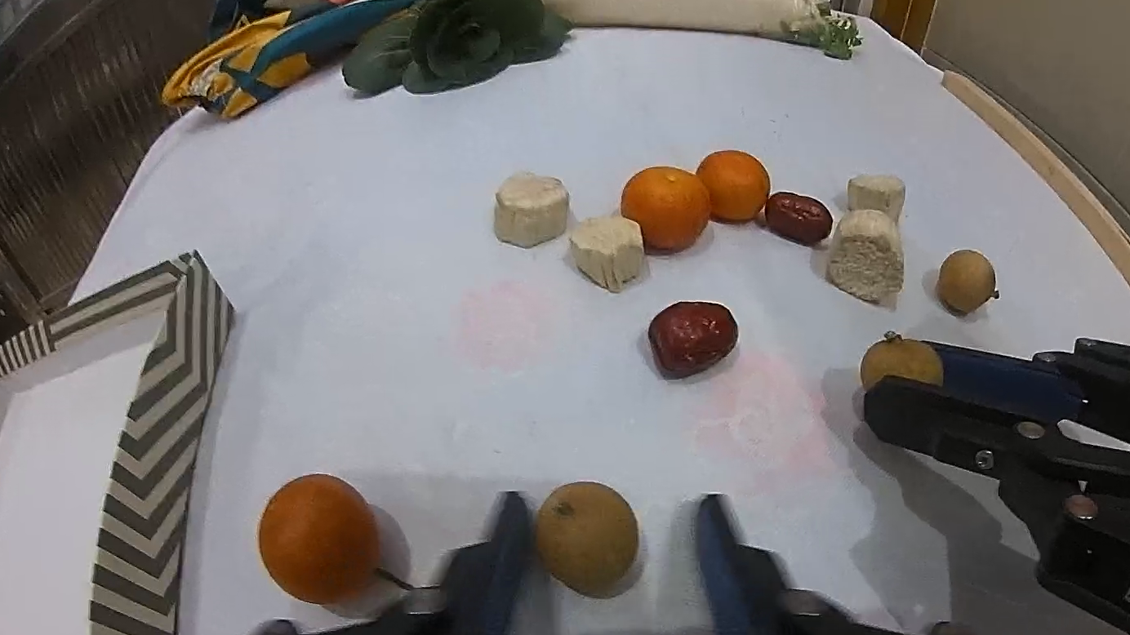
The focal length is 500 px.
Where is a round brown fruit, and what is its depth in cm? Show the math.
Position in the image: (586, 528)
Edges: (542, 505), (631, 565)
Size in the image = sqrt((631 - 542)**2 + (565 - 505)**2) = 107 px
Actual size ~ 2.4 cm
Distance = focal length * actual size / size in the image = 500 * 2.4 / 107 = 11.2 cm
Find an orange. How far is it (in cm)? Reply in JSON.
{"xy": [664, 201], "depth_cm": 16.9}
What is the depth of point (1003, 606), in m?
0.109
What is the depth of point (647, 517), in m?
0.129
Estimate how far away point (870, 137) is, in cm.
26.5
